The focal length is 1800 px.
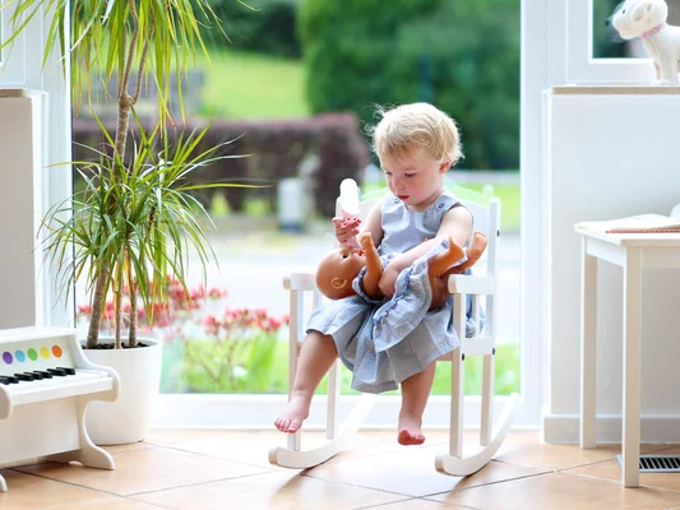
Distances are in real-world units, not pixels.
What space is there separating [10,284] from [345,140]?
1.07 m

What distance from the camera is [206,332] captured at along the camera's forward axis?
5507mm

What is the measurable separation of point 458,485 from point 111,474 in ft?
2.82

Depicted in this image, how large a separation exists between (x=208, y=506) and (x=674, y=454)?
4.80 ft

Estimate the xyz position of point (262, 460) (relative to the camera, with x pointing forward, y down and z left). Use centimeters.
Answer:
(468, 54, 20)

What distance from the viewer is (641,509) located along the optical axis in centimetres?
392

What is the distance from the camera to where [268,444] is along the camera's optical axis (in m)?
5.00

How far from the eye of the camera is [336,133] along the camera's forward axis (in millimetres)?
5377

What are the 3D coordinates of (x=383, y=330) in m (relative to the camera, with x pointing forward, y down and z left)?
(4.18, 0.18, -0.10)

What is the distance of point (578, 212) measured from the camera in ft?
16.8

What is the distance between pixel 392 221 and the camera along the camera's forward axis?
464cm

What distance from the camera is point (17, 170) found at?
5.07 meters

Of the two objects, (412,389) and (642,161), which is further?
(642,161)

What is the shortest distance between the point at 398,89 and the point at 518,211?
51 centimetres

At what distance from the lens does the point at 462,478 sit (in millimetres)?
4363

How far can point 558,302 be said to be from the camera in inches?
202

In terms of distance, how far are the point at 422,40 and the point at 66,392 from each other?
1.70 metres

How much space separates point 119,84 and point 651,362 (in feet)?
5.54

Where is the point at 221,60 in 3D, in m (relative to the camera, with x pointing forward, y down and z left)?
(5.39, -0.58, 0.36)

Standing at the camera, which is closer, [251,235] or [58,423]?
[58,423]
